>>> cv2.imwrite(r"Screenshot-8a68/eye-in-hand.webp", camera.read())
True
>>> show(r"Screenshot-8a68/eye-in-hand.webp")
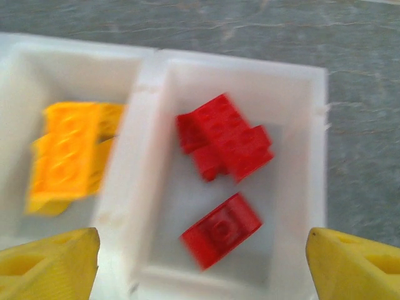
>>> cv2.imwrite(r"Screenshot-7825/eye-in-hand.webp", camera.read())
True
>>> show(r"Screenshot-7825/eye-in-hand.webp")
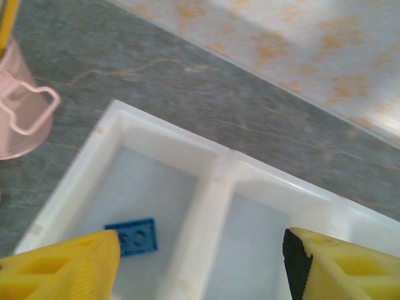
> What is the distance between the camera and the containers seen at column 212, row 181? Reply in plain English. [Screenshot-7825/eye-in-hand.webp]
I'd estimate 0.218 metres.
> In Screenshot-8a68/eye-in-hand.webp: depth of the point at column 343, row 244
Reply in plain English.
It's roughly 0.075 metres from the lens.
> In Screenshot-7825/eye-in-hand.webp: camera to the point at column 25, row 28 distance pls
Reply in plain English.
0.325 metres.
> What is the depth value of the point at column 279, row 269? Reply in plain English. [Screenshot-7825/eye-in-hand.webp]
0.275 metres or so.
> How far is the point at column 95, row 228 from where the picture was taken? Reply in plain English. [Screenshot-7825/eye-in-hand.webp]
I'd estimate 0.248 metres.
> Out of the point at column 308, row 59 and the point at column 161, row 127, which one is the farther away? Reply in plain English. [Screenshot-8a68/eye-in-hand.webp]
the point at column 308, row 59
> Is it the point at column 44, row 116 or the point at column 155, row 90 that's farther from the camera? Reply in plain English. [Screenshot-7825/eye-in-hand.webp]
The point at column 155, row 90 is further.
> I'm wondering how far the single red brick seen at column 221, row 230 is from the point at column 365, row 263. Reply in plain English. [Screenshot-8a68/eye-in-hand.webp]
Roughly 0.130 metres.
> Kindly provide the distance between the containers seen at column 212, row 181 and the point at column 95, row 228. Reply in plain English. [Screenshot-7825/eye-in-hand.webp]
Around 0.131 metres, point to point.
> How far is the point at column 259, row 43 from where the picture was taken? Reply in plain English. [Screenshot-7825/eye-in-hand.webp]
It's 0.381 metres away.
